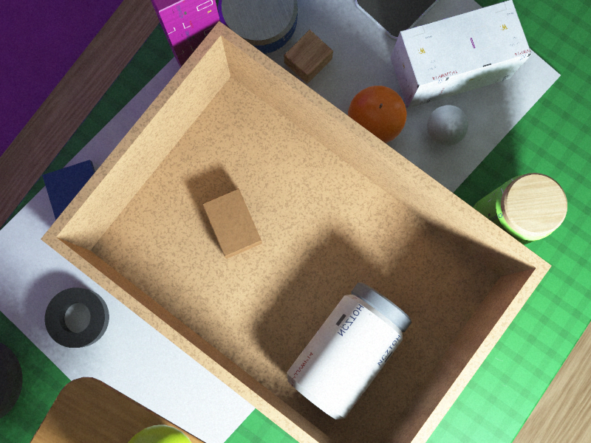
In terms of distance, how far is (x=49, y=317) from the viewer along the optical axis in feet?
2.52

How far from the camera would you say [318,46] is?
2.633ft

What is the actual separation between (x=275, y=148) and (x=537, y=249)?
11.80 inches

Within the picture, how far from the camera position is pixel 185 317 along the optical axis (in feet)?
2.57

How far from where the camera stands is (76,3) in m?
1.37

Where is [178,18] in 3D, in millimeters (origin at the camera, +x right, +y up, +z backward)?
(-104, 180, -667)

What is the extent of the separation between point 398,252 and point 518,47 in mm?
240

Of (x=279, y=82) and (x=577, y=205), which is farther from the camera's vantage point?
(x=577, y=205)

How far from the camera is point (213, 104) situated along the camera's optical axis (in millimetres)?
817

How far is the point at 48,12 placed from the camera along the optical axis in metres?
1.30

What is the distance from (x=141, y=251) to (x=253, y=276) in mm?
121

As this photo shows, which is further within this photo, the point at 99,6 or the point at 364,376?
the point at 99,6

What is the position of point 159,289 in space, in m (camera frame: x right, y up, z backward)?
(-0.143, -0.071, -0.788)

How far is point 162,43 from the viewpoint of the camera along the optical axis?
2.730 ft

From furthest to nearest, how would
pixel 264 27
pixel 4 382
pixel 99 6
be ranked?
pixel 99 6
pixel 264 27
pixel 4 382

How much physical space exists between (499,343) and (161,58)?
0.48 metres

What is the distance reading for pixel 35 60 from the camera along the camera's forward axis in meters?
1.37
